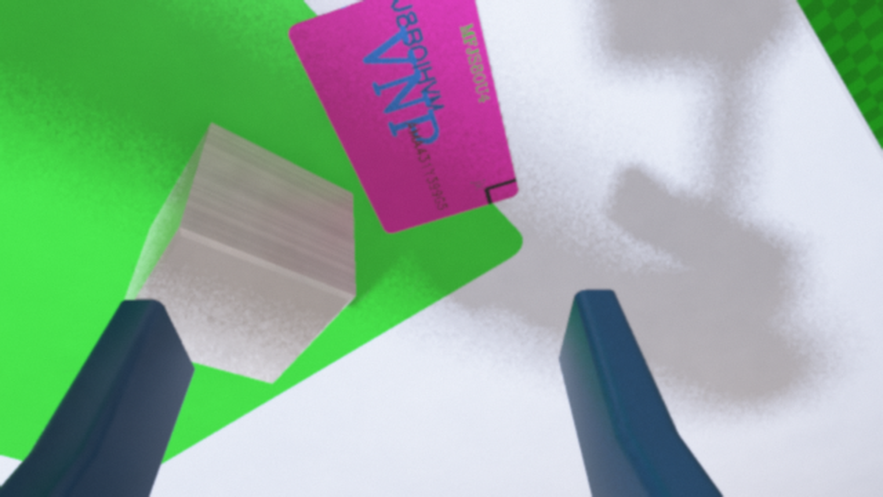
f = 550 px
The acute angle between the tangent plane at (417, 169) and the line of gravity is 90°.
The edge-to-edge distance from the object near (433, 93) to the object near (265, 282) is 0.4 cm.
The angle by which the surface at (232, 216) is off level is 90°.
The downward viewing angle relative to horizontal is 45°.
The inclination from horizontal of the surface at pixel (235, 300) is 0°.
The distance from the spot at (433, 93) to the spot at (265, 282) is 7.9 cm.
